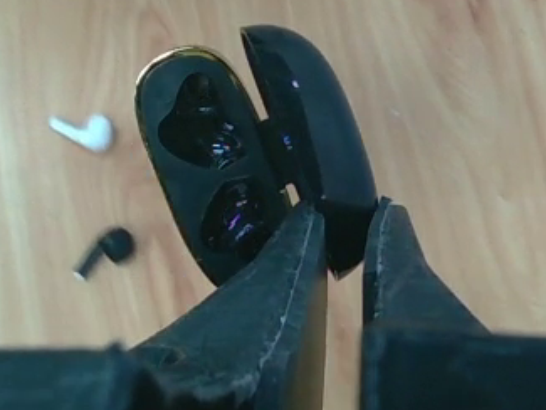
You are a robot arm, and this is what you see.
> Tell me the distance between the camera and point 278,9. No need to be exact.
407 millimeters
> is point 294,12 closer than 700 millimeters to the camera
Yes
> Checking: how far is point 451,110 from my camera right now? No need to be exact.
410 millimeters
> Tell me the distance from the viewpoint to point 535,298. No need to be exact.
400 millimeters
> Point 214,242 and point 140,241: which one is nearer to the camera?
Point 214,242
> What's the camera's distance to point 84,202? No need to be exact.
380 millimeters
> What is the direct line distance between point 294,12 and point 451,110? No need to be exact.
107 millimeters
